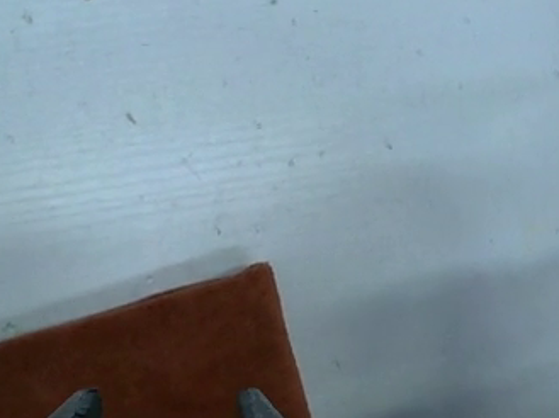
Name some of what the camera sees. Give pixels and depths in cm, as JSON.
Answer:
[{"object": "rust-brown towel", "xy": [162, 354], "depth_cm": 23.2}]

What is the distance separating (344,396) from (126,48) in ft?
0.537

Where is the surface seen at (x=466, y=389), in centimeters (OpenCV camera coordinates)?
(8.3, 8.1, 29.6)

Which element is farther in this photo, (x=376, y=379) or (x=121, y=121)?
(x=376, y=379)

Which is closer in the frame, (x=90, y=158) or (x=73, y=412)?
(x=73, y=412)

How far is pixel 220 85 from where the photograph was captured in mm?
262

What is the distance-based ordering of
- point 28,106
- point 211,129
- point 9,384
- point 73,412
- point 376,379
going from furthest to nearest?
point 376,379, point 211,129, point 28,106, point 9,384, point 73,412

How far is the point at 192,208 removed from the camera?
0.256 meters

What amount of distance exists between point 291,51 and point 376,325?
11.7 centimetres

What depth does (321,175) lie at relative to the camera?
27.6cm

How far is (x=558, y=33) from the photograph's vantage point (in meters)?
0.320

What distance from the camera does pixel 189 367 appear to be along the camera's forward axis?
236mm

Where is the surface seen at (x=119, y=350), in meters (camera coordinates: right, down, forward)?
(-0.057, 0.050, 0.227)

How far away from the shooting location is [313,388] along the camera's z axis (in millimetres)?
271

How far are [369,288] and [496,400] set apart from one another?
83 millimetres

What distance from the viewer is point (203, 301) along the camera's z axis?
23.8cm

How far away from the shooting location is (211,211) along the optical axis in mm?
259

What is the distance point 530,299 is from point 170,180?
0.173 m
